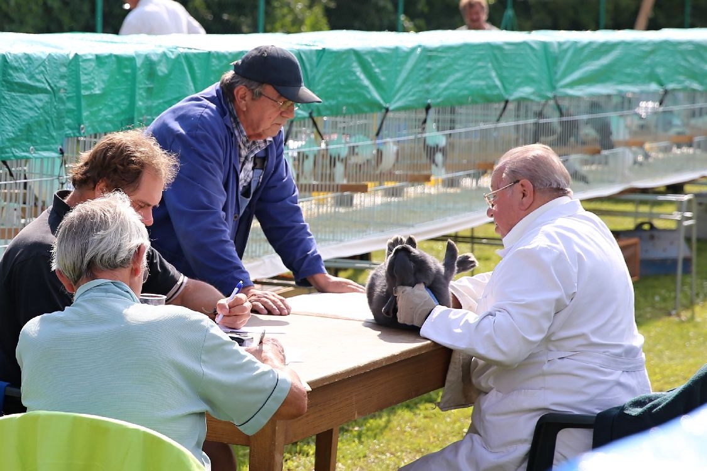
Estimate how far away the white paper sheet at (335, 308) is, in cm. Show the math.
Opposite edges: (291, 306), (369, 306)
Physical size: about 31.4 cm
Apparent size = 369 - 291 = 78 px
Focal length: about 1930 px
Distance = focal length * physical size / apparent size = 1930 * 31.4 / 78 = 776.9 cm
